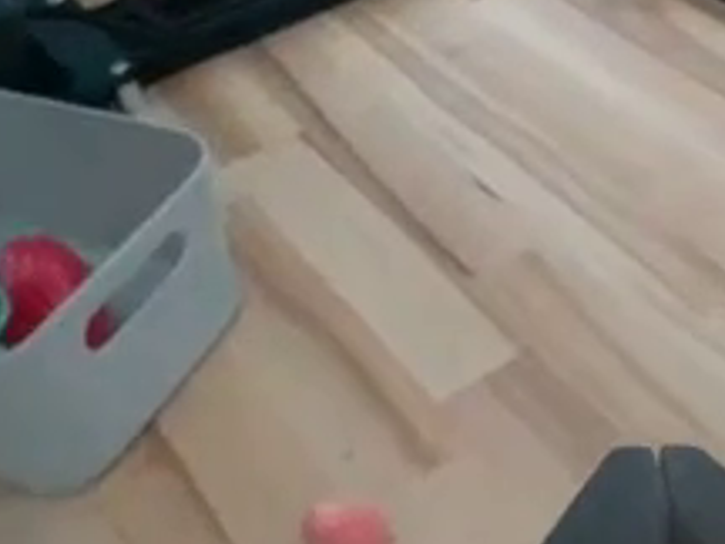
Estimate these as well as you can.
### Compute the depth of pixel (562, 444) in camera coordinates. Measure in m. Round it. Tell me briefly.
Pixel (562, 444) is at a depth of 0.41 meters.

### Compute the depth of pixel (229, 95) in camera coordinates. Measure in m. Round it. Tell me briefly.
Pixel (229, 95) is at a depth of 0.63 meters.

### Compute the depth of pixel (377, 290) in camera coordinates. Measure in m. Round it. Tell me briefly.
Pixel (377, 290) is at a depth of 0.49 meters.

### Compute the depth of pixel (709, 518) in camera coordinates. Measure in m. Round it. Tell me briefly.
Pixel (709, 518) is at a depth of 0.08 meters.

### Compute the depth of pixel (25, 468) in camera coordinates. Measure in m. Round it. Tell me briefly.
Pixel (25, 468) is at a depth of 0.43 meters.

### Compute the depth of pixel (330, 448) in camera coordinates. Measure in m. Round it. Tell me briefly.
Pixel (330, 448) is at a depth of 0.43 meters.

